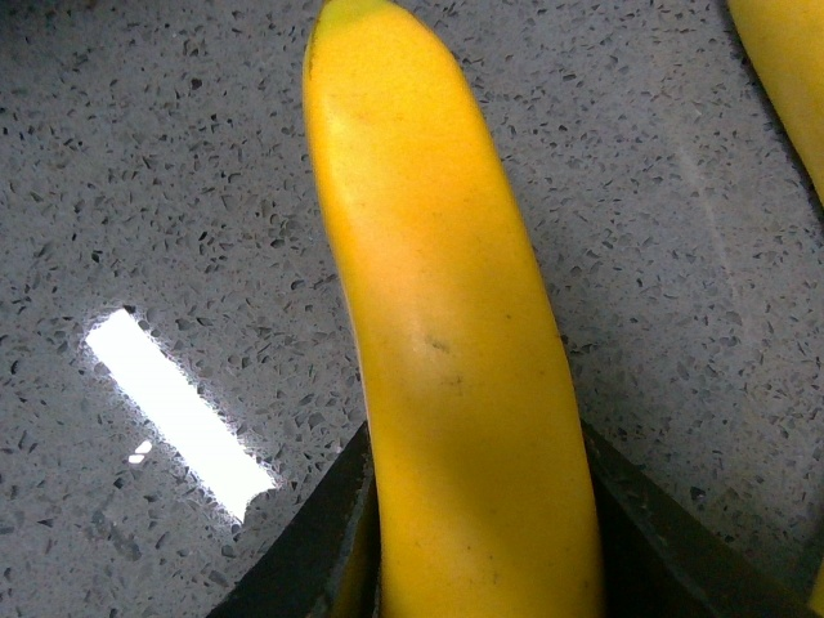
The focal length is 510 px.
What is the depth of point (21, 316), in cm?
11.2
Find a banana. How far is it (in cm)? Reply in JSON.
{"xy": [487, 502], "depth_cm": 6.7}
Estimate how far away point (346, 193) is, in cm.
7.6
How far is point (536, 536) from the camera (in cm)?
6.7
